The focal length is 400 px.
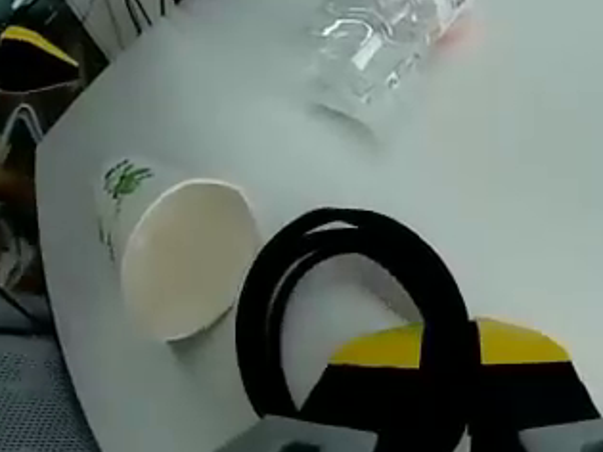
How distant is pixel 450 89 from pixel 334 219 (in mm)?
97

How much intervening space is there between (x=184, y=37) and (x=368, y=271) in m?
0.302

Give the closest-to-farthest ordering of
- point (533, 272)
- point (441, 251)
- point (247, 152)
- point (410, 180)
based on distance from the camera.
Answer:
point (533, 272), point (441, 251), point (410, 180), point (247, 152)

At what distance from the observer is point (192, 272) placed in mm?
174

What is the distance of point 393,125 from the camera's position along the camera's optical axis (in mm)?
198

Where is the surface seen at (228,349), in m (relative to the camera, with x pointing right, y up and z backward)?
(-0.037, -0.058, -0.185)

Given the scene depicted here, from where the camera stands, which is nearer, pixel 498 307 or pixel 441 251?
pixel 498 307

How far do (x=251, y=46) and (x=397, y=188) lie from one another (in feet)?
0.595

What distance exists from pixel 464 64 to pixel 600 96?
78 millimetres

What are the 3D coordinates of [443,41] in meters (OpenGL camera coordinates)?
(0.080, 0.109, -0.210)

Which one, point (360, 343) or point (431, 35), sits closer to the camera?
point (360, 343)

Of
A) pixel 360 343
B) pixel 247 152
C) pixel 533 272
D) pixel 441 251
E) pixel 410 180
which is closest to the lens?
pixel 360 343

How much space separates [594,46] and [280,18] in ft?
0.771

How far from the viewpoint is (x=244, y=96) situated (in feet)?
0.861

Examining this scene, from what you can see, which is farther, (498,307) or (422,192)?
(422,192)

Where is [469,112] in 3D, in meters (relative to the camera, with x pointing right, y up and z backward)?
(0.082, 0.056, -0.181)

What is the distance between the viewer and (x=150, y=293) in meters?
0.161

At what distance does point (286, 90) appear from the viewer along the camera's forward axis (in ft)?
0.807

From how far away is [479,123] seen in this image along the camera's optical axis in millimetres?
176

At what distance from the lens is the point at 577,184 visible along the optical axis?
14.1 cm

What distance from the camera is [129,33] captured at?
1.499 metres

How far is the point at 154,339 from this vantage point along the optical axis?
0.207 metres

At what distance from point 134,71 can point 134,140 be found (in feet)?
0.363
